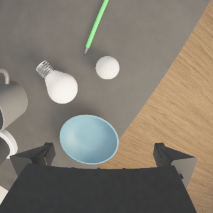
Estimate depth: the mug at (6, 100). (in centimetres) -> 23 centimetres
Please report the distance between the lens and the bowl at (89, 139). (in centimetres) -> 32 centimetres
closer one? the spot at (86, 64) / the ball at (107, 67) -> The ball at (107, 67)
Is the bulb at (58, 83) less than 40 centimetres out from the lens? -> Yes
